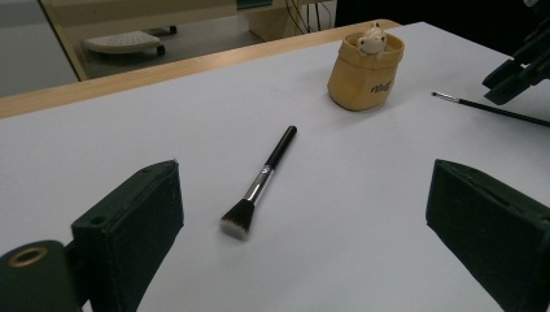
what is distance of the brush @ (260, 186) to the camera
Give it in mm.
~260mm
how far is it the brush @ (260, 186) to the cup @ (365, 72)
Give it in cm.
~18.8cm
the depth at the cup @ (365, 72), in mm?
~330mm
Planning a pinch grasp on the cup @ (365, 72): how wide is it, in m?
~0.073m
